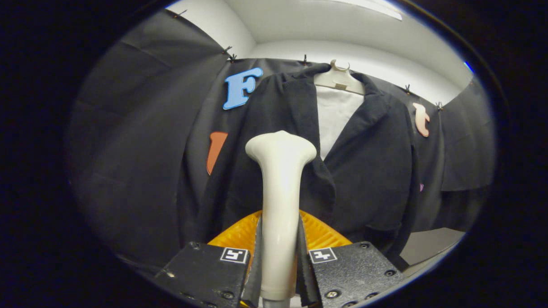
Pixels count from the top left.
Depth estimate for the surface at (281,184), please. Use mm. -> 125 millimeters.
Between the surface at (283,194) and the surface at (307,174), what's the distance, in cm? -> 10.4 centimeters.
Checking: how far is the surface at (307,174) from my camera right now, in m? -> 0.215 meters.
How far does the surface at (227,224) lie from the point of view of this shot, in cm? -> 21.0 centimeters.
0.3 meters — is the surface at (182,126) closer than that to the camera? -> No.
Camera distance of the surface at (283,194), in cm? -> 12.0 centimeters.
